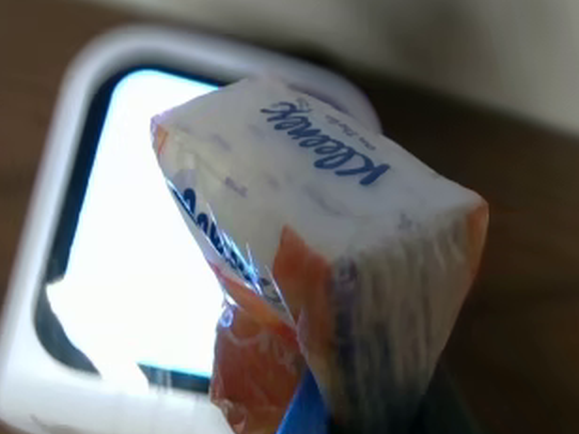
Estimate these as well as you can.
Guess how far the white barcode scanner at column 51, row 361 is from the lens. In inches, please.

roughly 6.3 in

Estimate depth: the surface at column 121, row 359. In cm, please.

roughly 16.2 cm

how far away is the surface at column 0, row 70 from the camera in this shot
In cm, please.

roughly 25.6 cm

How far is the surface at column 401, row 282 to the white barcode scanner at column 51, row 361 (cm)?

roughly 11.2 cm

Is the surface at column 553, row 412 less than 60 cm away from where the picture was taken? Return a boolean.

true

